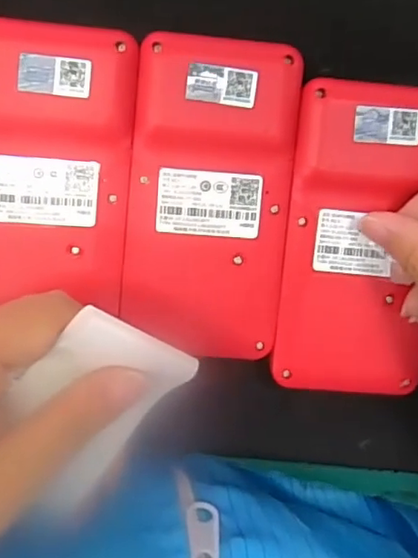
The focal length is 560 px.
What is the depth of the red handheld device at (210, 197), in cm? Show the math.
Edge pixels: (231, 39), (197, 358)
Actual span: about 12.2 cm
Span in pixels = sqrt((231 - 197)^2 + (358 - 39)^2) = 321 px
Distance from the camera = focal length * actual span / span in pixels = 560 * 12.2 / 321 = 21.3 cm
